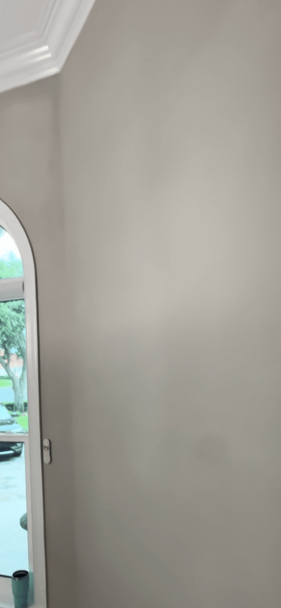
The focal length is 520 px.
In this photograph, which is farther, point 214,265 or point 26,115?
point 26,115

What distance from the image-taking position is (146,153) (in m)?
1.41

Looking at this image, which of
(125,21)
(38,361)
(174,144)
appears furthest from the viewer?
(38,361)

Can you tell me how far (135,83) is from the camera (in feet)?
4.85

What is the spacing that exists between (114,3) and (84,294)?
35.0 inches

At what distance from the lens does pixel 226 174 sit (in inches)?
42.1

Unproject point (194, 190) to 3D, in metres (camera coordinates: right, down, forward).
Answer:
(0.12, -0.24, 1.19)

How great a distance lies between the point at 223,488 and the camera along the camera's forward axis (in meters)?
1.06

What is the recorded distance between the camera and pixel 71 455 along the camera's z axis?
205cm

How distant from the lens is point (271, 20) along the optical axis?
935 millimetres

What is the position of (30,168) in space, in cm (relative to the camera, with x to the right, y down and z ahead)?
(-47, -57, 224)

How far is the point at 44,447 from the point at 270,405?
1.39 m

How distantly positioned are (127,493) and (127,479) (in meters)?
0.04

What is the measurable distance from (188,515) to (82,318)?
894 mm

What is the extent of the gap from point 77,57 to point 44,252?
725 millimetres

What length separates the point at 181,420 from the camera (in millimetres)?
1223

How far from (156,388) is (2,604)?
1496mm

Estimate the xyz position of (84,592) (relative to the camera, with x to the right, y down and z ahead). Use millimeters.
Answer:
(-213, 1112, 1915)

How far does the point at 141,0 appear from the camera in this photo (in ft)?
4.73

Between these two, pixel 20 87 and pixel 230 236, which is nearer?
pixel 230 236

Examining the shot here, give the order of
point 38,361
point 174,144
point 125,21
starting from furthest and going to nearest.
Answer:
point 38,361, point 125,21, point 174,144

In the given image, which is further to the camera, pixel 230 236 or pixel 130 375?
pixel 130 375

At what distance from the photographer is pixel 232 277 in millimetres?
1037
